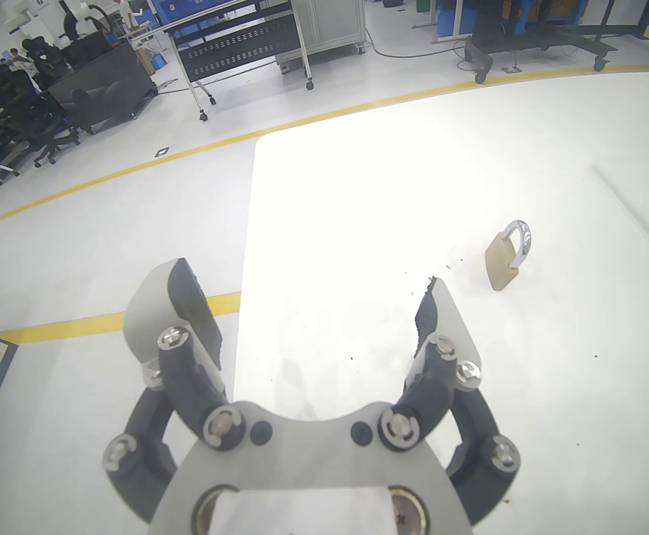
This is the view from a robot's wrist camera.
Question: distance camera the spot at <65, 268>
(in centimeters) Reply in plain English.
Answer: In camera coordinates, the spot at <65, 268> has a depth of 153.8 cm.

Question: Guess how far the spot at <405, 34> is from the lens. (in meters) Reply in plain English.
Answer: The depth of the spot at <405, 34> is 2.622 m.

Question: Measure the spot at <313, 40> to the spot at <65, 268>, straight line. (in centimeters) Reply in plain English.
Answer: The distance of the spot at <313, 40> from the spot at <65, 268> is about 301.1 cm.

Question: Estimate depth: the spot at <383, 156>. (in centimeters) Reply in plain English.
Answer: The distance from the camera to the spot at <383, 156> is 36.0 cm.

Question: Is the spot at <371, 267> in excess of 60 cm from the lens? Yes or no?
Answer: no

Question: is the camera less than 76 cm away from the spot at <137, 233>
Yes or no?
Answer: no

